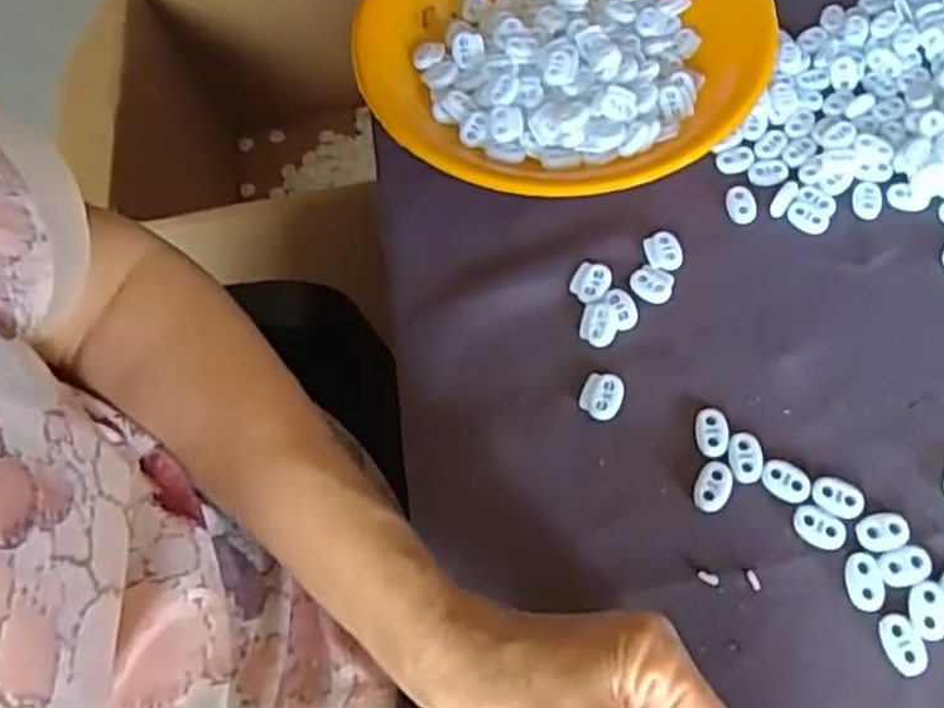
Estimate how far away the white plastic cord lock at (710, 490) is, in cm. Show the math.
Edge pixels: (713, 460), (713, 513)
Actual size ≈ 2.4 cm
Size in the image = 513 − 460 = 53 px
Focal length ≈ 810 px
Distance = focal length × actual size / size in the image = 810 × 2.4 / 53 = 36.7 cm
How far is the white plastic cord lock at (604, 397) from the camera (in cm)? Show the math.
Edge pixels: (601, 373), (601, 422)
Actual size ≈ 2.4 cm
Size in the image = 422 − 373 = 49 px
Distance = focal length × actual size / size in the image = 810 × 2.4 / 49 = 39.7 cm
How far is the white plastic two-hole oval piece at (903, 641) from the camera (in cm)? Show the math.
Edge pixels: (882, 617), (922, 673)
Actual size ≈ 2.9 cm
Size in the image = √((922 − 882)² + (673 − 617)²) = 69 px
Distance = focal length × actual size / size in the image = 810 × 2.9 / 69 = 34.0 cm
